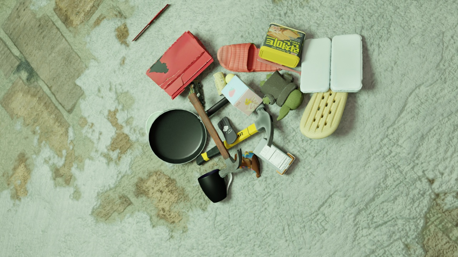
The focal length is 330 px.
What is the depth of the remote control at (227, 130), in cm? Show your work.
Edges: (221, 118), (233, 142)
Real span across the line of sight ≈ 9.2 cm
Span in pixels = √((233 - 221)² + (142 - 118)²) = 27 px
Depth = focal length · real span / span in pixels = 330 · 9.2 / 27 = 112.4 cm
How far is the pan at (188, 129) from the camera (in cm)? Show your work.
Edges: (154, 119), (228, 102)
Real span across the line of sight ≈ 27.0 cm
Span in pixels = √((228 - 154)² + (119 - 102)²) = 76 px
Depth = focal length · real span / span in pixels = 330 · 27.0 / 76 = 117.2 cm
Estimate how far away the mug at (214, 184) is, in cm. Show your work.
Edges: (197, 180), (231, 180)
Real span across the line of sight ≈ 12.0 cm
Span in pixels = 231 - 197 = 34 px
Depth = focal length · real span / span in pixels = 330 · 12.0 / 34 = 116.5 cm
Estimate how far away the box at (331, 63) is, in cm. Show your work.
Edges: (301, 63), (362, 63)
Real span across the line of sight ≈ 19.5 cm
Span in pixels = 362 - 301 = 61 px
Depth = focal length · real span / span in pixels = 330 · 19.5 / 61 = 105.5 cm
